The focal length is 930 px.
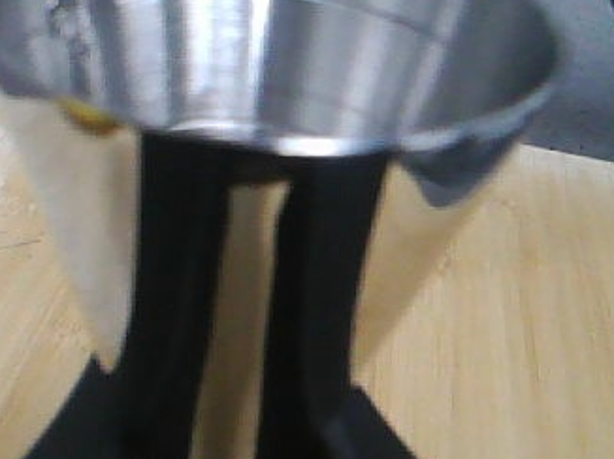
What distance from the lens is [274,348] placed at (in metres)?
0.071

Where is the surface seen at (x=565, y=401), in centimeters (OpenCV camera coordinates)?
(6.4, 4.2, 24.4)

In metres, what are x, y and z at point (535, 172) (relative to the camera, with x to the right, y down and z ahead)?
(0.080, -0.021, 0.335)

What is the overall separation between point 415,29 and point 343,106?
1.4cm

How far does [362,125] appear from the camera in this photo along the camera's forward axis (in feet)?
0.388

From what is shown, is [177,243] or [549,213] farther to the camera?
[549,213]

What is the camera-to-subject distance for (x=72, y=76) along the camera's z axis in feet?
0.346

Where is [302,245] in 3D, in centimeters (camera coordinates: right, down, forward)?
(0.0, 0.1, 6.3)

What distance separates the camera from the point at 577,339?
26.4 cm

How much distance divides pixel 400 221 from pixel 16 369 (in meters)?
0.171

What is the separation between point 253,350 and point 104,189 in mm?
17

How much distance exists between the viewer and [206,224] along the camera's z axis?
0.203 ft

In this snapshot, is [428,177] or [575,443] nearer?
[428,177]

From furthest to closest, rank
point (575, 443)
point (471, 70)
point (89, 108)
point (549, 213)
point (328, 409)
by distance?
point (549, 213)
point (575, 443)
point (471, 70)
point (328, 409)
point (89, 108)

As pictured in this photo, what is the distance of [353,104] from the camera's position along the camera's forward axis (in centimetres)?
11.8

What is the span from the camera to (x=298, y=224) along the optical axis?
62 millimetres

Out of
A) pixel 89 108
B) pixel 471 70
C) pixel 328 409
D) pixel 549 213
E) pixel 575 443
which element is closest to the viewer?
pixel 89 108

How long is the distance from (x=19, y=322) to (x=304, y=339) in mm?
174

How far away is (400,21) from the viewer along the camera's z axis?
0.112 m

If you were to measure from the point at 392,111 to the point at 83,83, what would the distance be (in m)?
0.038

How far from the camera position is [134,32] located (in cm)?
11.2

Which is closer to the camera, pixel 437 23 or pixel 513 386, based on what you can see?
pixel 437 23
